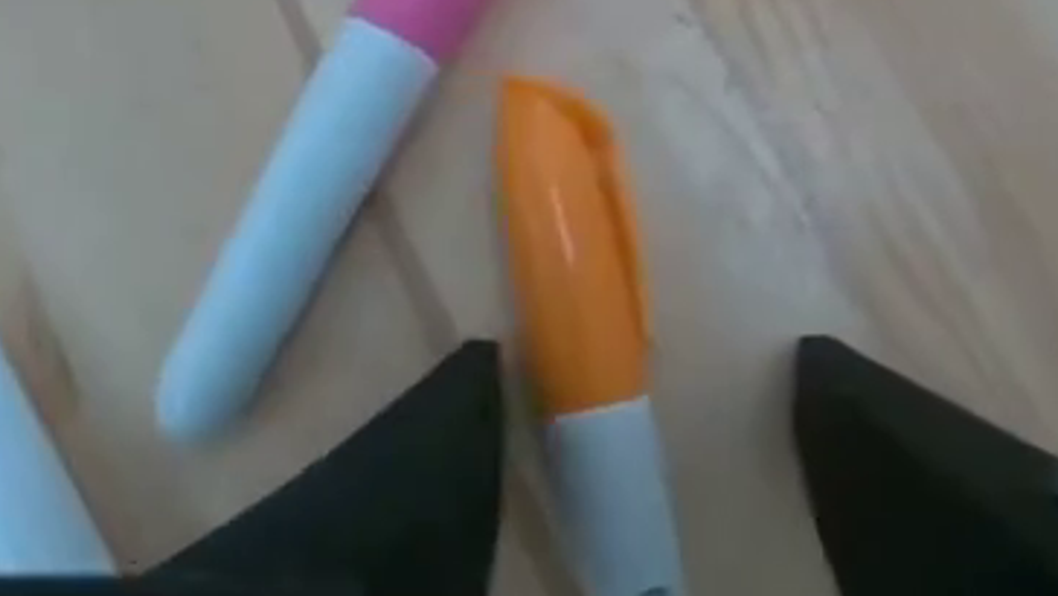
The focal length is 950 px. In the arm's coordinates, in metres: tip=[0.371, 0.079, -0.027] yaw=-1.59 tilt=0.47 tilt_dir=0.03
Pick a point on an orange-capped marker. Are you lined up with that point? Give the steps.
Orange-capped marker: pixel (585, 335)
Spot straight below the gripper: (648, 369)
Offset right in the picture ≈ -0.007 m
Offset up in the picture ≈ 0.005 m
Picture right, in the arm's axes = (cos(yaw), sin(yaw)) = (cos(-1.59), sin(-1.59)) = (-0.019, -1.000)
Picture up, in the arm's axes = (-sin(yaw), cos(yaw)) = (1.000, -0.019)
Move = offset right · picture right + offset up · picture up = -0.007 · (-0.019, -1.000) + 0.005 · (1.000, -0.019) = (0.005, 0.007) m
Goal = tip + move = (0.371, 0.079) + (0.005, 0.007) = (0.376, 0.086) m
Distance to move = √(0.005² + 0.007²) = 0.009 m
Lined up (within 0.02 m)? 0.009 < 0.02, so yes
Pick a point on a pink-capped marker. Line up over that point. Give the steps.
Pink-capped marker: pixel (364, 88)
Spot straight below the gripper: (648, 369)
Offset right in the picture ≈ -0.029 m
Offset up in the picture ≈ 0.028 m
Picture right, in the arm's axes = (cos(yaw), sin(yaw)) = (cos(-1.59), sin(-1.59)) = (-0.019, -1.000)
Picture up, in the arm's axes = (-sin(yaw), cos(yaw)) = (1.000, -0.019)
Move = offset right · picture right + offset up · picture up = -0.029 · (-0.019, -1.000) + 0.028 · (1.000, -0.019) = (0.029, 0.028) m
Goal = tip + move = (0.371, 0.079) + (0.029, 0.028) = (0.400, 0.107) m
Distance to move = √(0.029² + 0.028²) = 0.040 m
Lined up to begin with (within 0.02 m)? 0.040 ≥ 0.02, so no
